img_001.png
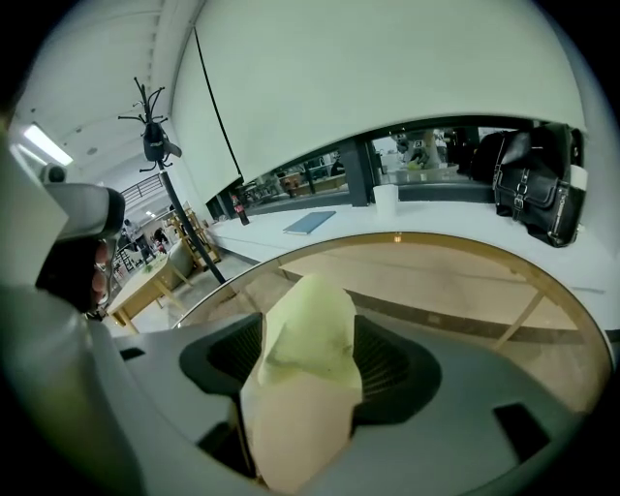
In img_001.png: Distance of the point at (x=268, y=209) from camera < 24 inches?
nope
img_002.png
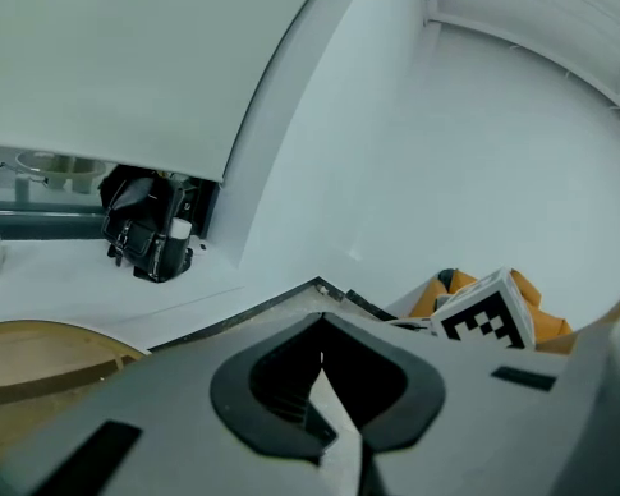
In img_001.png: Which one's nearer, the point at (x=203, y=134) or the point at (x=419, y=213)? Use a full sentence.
Looking at the point at (x=203, y=134) and the point at (x=419, y=213), the camera sits closer to the point at (x=419, y=213).
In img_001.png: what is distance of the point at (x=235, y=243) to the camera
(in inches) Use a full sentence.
In camera coordinates, the point at (x=235, y=243) has a depth of 48.3 inches.
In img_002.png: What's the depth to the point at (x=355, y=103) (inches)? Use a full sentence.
Seen from the camera, the point at (x=355, y=103) lies at a depth of 30.2 inches.
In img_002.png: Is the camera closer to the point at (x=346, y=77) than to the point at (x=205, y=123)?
nope
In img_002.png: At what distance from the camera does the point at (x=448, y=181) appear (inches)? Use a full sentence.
Measured from the camera, the point at (x=448, y=181) is 44.8 inches away.
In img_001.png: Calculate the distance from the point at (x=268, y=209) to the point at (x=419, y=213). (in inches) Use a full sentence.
The distance from the point at (x=268, y=209) to the point at (x=419, y=213) is 41.1 inches.
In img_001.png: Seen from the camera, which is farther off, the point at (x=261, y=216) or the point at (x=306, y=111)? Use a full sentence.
From the camera's viewpoint, the farther of the point at (x=261, y=216) and the point at (x=306, y=111) is the point at (x=261, y=216).
